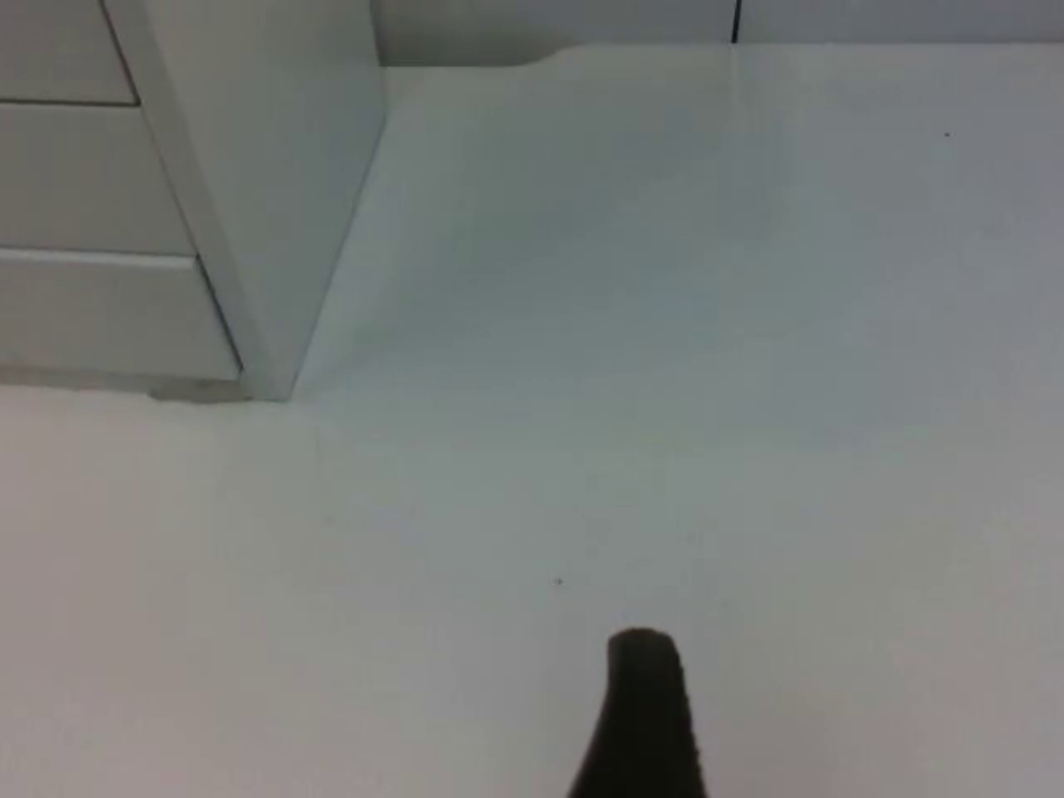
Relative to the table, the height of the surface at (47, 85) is 7.1 inches.
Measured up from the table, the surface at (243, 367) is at 1.1 inches.
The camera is 15.0 inches above the table.
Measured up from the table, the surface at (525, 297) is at 0.0 inches.
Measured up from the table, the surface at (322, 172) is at 2.2 inches.
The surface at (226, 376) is 0.9 inches above the table.
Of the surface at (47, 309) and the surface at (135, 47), the surface at (135, 47) is higher.
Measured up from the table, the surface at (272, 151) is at 4.2 inches.
